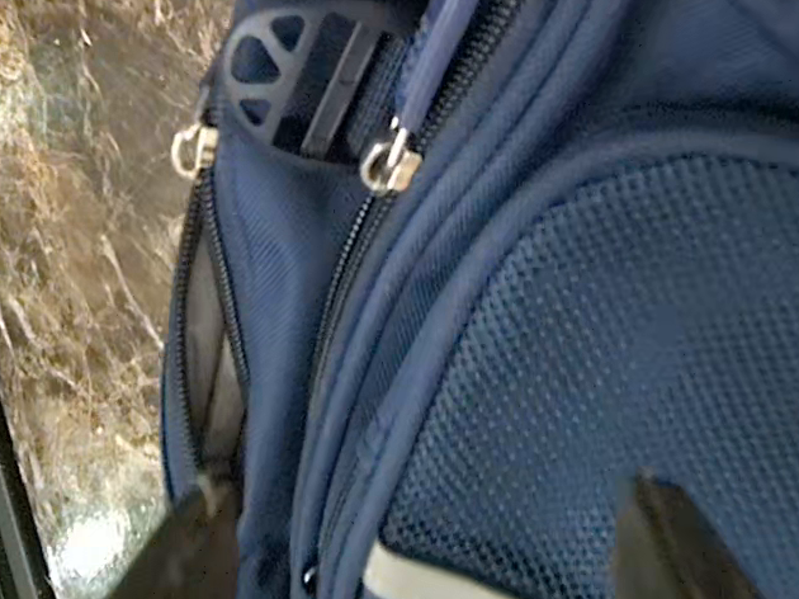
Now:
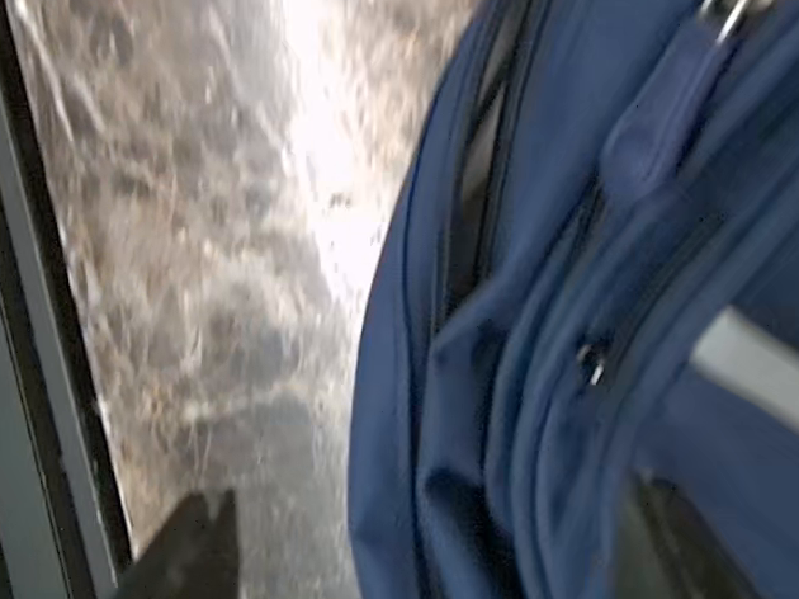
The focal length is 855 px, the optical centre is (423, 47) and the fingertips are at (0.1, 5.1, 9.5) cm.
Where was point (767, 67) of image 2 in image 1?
[360, 334]
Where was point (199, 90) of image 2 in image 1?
[101, 305]
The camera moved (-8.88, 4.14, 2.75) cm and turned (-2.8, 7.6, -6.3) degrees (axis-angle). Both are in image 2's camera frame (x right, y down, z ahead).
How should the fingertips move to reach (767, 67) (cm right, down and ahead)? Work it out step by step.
In image 1: (360, 334)
Lens distortion: small
With the camera's turn undone = (360, 334) rotated by (2.8, -7.6, 6.3) degrees = (217, 279)
Parallax in x = 217 - 767 = -550 px
Pixels from centre = 217 - 423 = -206 px
Depth = (focal length * move right - pixels from centre * move ahead) / parallax = (855 * (-8.88) - (-206) * 2.75) / (-550) = (-7592.4 - (-566.5)) / (-550) = -7025.9 / (-550) = 12.8 cm
Right of the camera = (x - centre x) * depth / focal length = (767 - 423) * 12.8 / 855 = 5.1 cm
Down from the camera = (y - centre y) * depth / focal length = (67 - 47) * 12.8 / 855 = 0.3 cm
From the fingertips = (right, down, depth) - fingertips = (5.1, 0.3, 12.8) - (0.1, 5.1, 9.5) = (5.0, -4.8, 3.3) cm
Between the fingers? no
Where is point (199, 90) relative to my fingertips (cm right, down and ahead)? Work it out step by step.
In image 1: (101, 305)
Lens distortion: small
With the camera's turn undone = (101, 305) rotated by (2.8, -7.6, 6.3) degrees = (-57, 230)
Parallax in x = -57 - 199 = -256 px
Pixels from centre = -57 - 423 = -480 px
Depth = (focal length * move right - pixels from centre * move ahead) / parallax = (855 * (-8.88) - (-480) * 2.75) / (-256) = (-7592.4 - (-1320)) / (-256) = -6272.4 / (-256) = 24.5 cm
Right of the camera = (x - centre x) * depth / focal length = (199 - 423) * 24.5 / 855 = -6.4 cm
Down from the camera = (y - centre y) * depth / focal length = (90 - 47) * 24.5 / 855 = 1.2 cm
From the fingertips = (right, down, depth) - fingertips = (-6.4, 1.2, 24.5) - (0.1, 5.1, 9.5) = (-6.5, -3.9, 15.0) cm
Between the fingers? no
